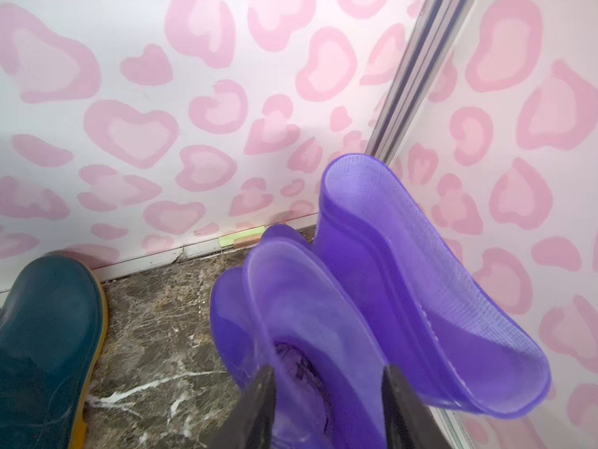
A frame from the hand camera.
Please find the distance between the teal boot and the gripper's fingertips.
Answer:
12.8 in
